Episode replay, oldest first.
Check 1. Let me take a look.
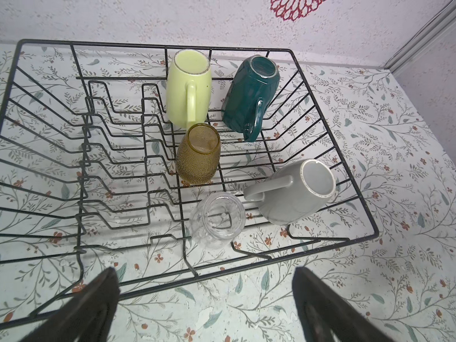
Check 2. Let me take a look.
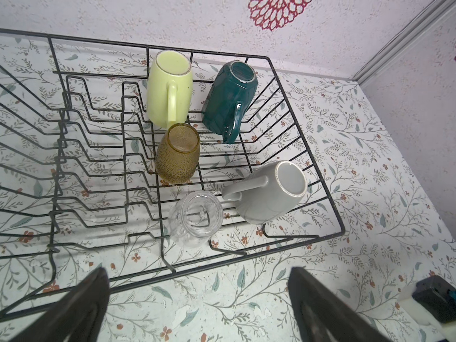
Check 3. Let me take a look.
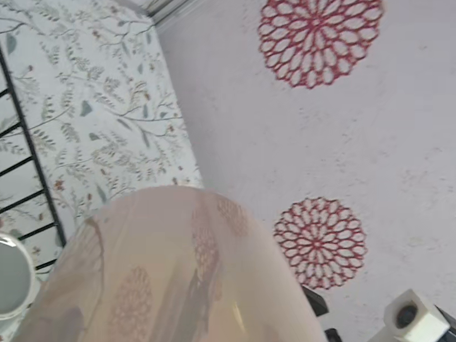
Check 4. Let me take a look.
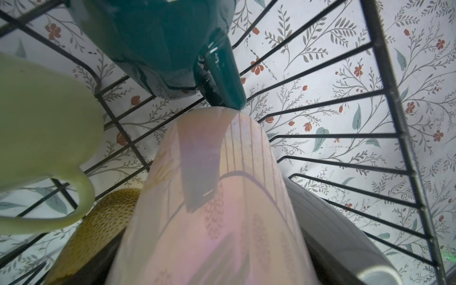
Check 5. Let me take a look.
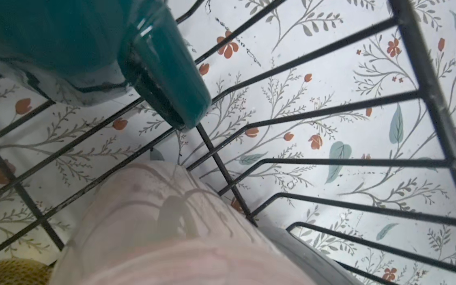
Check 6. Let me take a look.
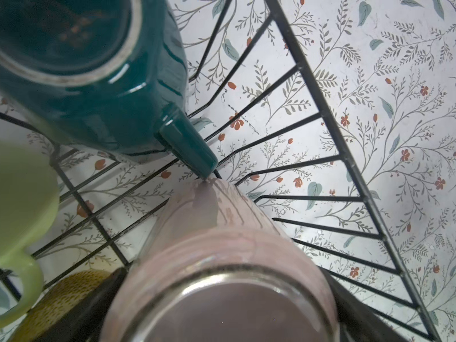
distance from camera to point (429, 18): 275 millimetres
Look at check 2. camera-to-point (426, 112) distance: 661 millimetres
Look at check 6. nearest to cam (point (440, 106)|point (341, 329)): point (341, 329)
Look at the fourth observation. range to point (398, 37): 214 millimetres
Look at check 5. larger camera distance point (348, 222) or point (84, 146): point (348, 222)
